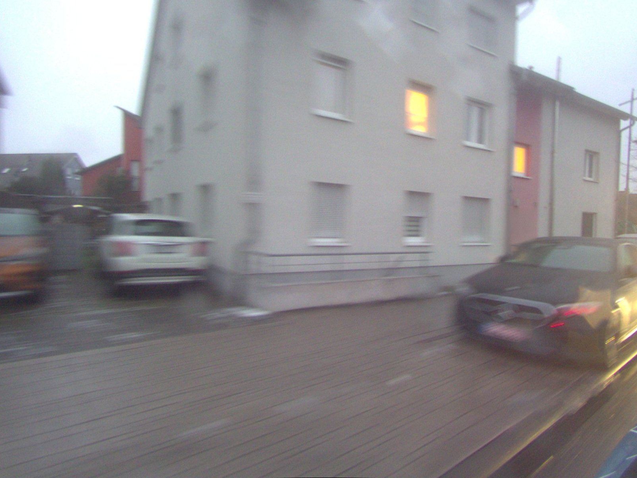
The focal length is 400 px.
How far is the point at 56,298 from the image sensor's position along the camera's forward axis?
289 inches

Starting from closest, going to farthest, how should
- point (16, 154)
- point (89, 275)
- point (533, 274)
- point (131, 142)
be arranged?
1. point (533, 274)
2. point (89, 275)
3. point (131, 142)
4. point (16, 154)

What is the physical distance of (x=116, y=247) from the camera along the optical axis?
24.2 ft

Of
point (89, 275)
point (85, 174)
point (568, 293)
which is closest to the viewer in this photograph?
point (568, 293)

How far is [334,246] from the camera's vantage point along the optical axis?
29.0 feet

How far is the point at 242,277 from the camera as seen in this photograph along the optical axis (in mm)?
7594

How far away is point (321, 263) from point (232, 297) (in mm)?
2028

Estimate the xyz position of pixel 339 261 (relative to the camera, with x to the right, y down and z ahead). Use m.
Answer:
(0.40, 0.43, 7.59)

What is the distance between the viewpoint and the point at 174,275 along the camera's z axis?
24.8ft

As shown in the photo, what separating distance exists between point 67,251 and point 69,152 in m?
54.0

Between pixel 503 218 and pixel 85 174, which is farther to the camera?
pixel 85 174

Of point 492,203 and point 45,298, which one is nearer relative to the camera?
point 45,298

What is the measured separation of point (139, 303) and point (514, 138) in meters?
12.1

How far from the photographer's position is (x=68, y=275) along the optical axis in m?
9.85

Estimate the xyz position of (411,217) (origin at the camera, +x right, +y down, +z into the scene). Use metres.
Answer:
(2.46, -0.55, 10.35)

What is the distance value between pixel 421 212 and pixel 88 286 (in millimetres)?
7975

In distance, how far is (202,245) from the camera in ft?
26.9

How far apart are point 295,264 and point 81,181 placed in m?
31.7

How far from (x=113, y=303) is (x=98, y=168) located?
1200 inches

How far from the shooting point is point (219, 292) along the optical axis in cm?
843

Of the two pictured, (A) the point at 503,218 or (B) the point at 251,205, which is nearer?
(B) the point at 251,205

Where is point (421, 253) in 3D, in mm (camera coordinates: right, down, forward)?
(2680, 370, 10233)

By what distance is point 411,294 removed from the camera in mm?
8362
